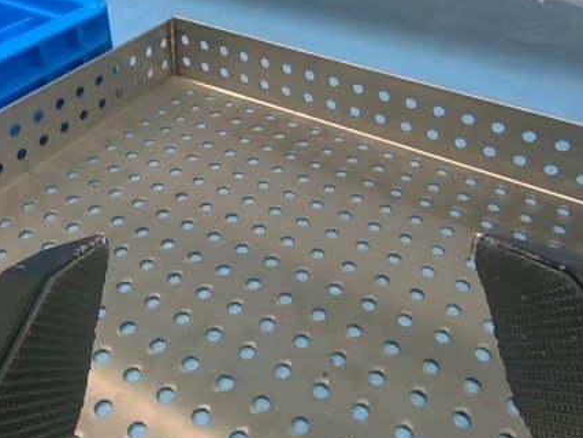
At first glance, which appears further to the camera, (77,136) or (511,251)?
(77,136)

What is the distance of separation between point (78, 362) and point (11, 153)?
24.4 cm

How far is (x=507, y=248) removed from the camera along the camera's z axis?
0.096m

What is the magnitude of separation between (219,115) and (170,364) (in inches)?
7.34

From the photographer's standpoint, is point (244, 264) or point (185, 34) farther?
point (185, 34)

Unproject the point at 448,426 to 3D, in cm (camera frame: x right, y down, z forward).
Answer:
(5.7, 7.7, 21.1)

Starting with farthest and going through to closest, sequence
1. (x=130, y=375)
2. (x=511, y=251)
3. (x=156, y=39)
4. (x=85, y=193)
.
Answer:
(x=156, y=39) > (x=85, y=193) > (x=130, y=375) > (x=511, y=251)

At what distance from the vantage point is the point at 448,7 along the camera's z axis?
49.9 cm

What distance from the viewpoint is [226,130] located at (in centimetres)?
34.0

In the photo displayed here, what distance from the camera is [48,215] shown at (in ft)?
0.901

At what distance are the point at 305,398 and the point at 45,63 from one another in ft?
0.786

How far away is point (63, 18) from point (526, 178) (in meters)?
0.289

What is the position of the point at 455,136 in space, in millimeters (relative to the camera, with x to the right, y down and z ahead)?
(93, -48, 320)

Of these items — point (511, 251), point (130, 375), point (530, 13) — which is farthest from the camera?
point (530, 13)

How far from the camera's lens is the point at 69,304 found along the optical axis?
3.05 inches

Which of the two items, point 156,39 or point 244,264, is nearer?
point 244,264

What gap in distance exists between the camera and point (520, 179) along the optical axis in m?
0.317

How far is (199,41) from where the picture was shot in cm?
36.5

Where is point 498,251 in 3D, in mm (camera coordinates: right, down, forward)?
(35, 5, 97)

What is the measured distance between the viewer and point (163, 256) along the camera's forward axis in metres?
0.258

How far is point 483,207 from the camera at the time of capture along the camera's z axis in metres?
0.302

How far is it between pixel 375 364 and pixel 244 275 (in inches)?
2.79

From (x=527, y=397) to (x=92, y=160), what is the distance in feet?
0.911
